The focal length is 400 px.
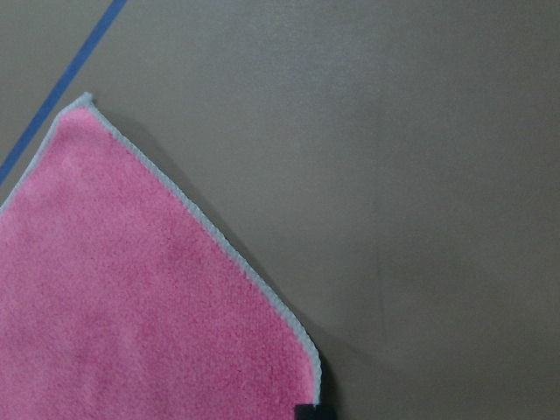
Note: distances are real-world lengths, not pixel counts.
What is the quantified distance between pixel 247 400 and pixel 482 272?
12.0 centimetres

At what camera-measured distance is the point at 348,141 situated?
193 mm

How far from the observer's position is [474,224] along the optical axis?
0.555 feet

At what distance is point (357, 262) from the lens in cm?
18.4

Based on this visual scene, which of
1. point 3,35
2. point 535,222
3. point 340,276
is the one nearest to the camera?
point 535,222

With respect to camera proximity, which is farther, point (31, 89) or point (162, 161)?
point (31, 89)

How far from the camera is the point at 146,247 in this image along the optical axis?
22.1cm

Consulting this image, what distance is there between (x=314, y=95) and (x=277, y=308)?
0.348 ft

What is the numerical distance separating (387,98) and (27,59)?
25.2 cm

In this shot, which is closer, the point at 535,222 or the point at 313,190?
the point at 535,222

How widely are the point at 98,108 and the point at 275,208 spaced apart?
13.7 cm

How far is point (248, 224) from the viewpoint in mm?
206

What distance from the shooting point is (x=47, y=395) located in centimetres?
23.4

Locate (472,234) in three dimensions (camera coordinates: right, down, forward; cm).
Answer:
(8.0, 1.1, 16.9)

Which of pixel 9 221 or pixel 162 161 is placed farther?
pixel 9 221

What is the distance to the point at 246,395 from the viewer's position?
191mm

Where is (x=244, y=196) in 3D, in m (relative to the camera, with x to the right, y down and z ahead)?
(-0.018, -0.006, 0.209)

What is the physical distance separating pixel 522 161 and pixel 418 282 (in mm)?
65

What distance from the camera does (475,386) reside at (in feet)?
0.531

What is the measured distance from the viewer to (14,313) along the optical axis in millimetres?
251

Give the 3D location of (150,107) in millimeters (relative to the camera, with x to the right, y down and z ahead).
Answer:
(-76, -60, 237)

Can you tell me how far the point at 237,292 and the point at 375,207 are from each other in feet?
0.258

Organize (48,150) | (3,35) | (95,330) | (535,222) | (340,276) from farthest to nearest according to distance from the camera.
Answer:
(3,35) > (48,150) > (95,330) > (340,276) > (535,222)
